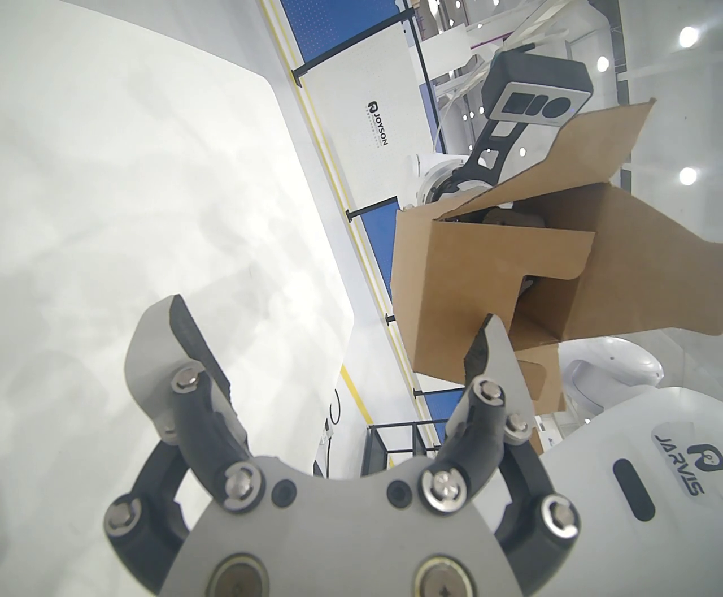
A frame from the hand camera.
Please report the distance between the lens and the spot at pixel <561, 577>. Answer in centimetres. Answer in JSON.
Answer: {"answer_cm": 26.5}
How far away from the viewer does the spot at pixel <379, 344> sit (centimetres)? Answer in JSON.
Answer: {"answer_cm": 314.6}
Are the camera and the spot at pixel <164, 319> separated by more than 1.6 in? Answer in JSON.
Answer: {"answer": true}
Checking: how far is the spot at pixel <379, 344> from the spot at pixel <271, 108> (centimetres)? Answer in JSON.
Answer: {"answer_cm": 281.3}
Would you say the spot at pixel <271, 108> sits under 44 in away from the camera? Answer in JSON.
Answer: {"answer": true}
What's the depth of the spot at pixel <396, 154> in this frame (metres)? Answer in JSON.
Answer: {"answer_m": 2.629}
